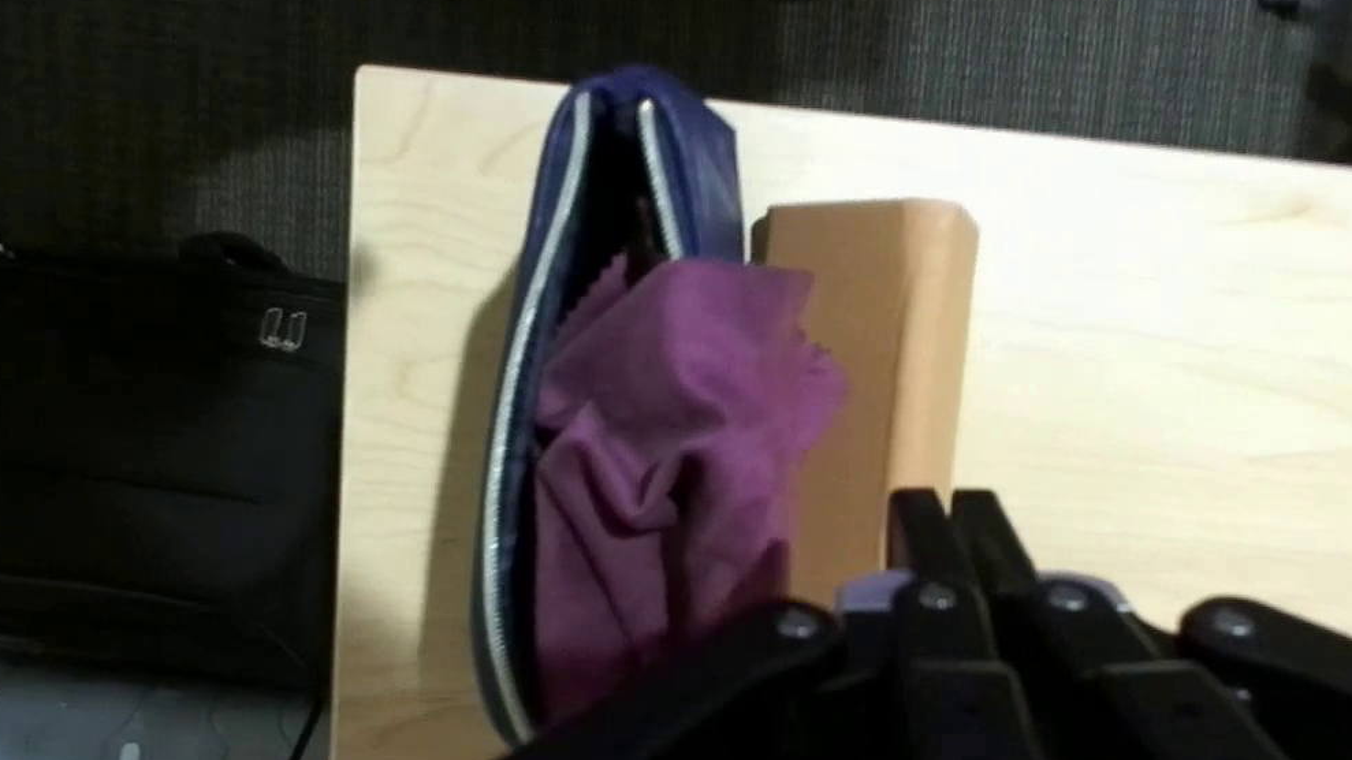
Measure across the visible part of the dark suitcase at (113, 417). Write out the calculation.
True size ≈ 33.5 cm
Endpoints: (103, 658), (121, 263)
Size in pixels = √((121 − 103)² + (658 − 263)²) = 395 px
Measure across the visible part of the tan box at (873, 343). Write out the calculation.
True size ≈ 9.4 cm
Endpoints: (865, 203), (884, 530)
Size in pixels = √((884 − 865)² + (530 − 203)²) = 328 px
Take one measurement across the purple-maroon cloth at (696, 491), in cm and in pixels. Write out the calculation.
True size ≈ 5.4 cm
Endpoints: (534, 488), (789, 494)
Size in pixels = √((789 − 534)² + (494 − 488)²) = 255 px
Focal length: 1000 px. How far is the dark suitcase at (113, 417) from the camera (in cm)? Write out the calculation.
Distance from the camera = focal length × true size / size in pixels = 1000 × 33.5 / 395 = 84.8 cm
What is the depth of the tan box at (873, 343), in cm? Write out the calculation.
Distance from the camera = focal length × true size / size in pixels = 1000 × 9.4 / 328 = 28.7 cm
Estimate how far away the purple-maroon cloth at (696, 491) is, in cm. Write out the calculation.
Distance from the camera = focal length × true size / size in pixels = 1000 × 5.4 / 255 = 21.2 cm
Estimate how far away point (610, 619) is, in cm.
22.3
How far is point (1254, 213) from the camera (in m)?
0.346
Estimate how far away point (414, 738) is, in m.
0.347
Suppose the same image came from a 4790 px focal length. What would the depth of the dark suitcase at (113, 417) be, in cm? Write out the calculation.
Distance from the camera = focal length × true size / size in pixels = 4790 × 33.5 / 395 = 406.2 cm
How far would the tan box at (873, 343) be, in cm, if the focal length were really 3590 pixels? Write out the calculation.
Distance from the camera = focal length × true size / size in pixels = 3590 × 9.4 / 328 = 102.9 cm
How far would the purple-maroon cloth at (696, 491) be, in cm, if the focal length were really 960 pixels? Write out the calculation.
Distance from the camera = focal length × true size / size in pixels = 960 × 5.4 / 255 = 20.3 cm
